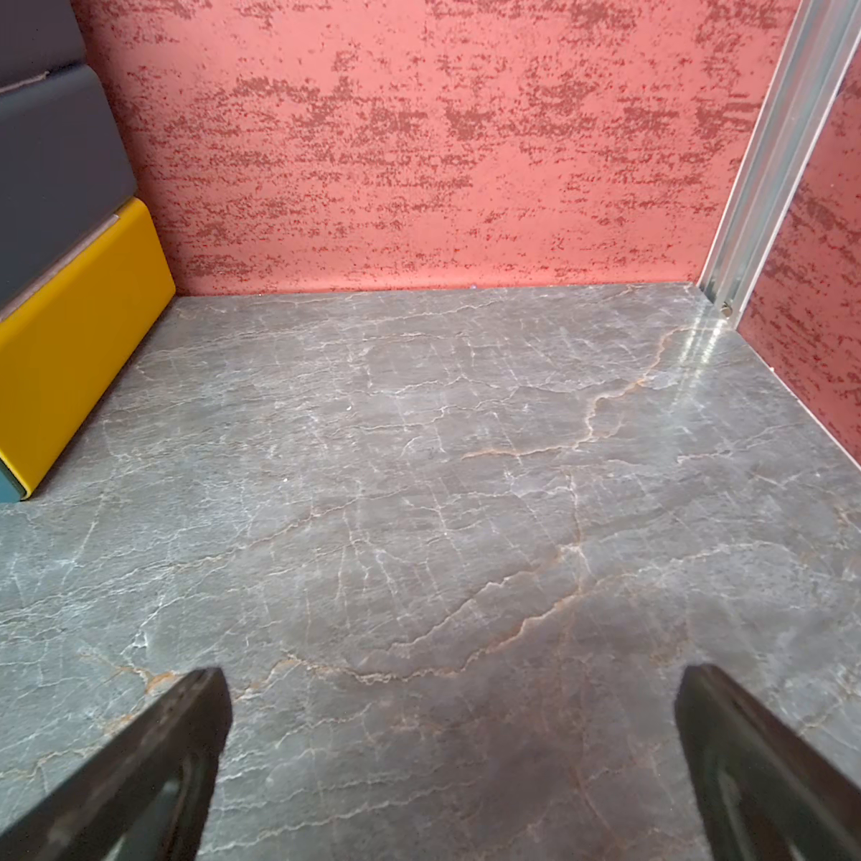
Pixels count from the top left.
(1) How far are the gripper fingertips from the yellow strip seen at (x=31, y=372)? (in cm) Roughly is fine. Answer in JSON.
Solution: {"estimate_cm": 27}
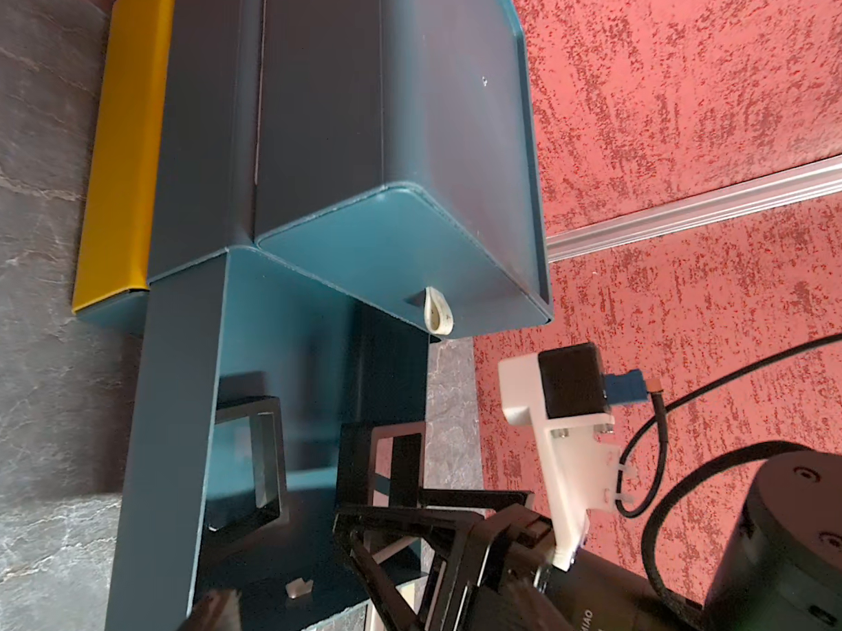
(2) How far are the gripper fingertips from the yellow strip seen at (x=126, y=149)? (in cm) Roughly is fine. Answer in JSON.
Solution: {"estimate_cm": 26}
